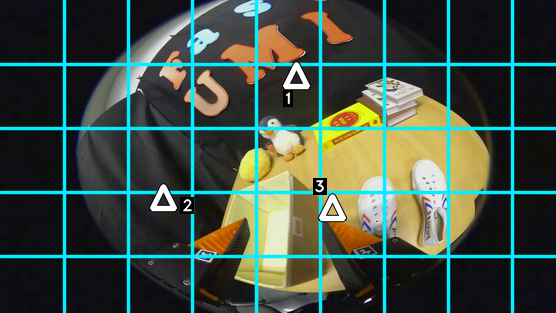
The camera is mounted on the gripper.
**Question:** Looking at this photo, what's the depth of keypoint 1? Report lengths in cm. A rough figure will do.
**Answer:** 59

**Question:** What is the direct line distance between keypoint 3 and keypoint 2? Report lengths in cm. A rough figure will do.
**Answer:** 98

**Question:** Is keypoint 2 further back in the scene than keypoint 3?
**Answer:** Yes.

